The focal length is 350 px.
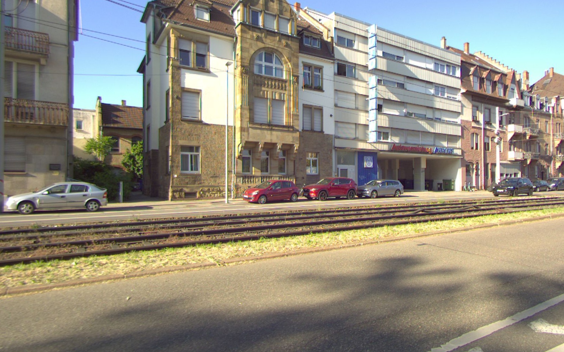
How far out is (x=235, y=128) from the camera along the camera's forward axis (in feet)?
85.0

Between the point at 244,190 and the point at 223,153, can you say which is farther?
the point at 223,153

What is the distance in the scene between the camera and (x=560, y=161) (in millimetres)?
54518

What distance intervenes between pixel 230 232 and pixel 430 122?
3489cm

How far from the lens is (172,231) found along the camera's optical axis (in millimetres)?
8726

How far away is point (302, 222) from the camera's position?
10.9 meters

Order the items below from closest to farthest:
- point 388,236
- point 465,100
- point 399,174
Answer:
1. point 388,236
2. point 465,100
3. point 399,174

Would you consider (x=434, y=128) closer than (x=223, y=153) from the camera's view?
No

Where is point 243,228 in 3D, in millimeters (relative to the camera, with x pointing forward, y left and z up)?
(9845, 1095, -1430)

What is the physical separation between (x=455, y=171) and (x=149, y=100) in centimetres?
3469

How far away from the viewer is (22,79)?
799 inches

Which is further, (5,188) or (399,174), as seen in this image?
(399,174)

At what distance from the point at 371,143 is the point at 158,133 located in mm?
19380

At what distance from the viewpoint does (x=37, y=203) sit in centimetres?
1680

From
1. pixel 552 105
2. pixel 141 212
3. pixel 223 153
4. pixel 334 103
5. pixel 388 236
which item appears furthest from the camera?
pixel 552 105

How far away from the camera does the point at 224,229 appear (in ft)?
31.5

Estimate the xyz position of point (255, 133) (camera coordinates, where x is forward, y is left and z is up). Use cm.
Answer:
(2626, 199, 314)

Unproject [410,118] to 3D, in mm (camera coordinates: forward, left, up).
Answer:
(36524, -13880, 5934)

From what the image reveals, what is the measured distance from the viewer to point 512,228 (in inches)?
347

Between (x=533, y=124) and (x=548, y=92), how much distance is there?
17.6m

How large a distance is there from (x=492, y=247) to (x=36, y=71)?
23921mm

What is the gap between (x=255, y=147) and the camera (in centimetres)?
2682

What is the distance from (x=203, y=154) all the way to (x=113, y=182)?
619 centimetres
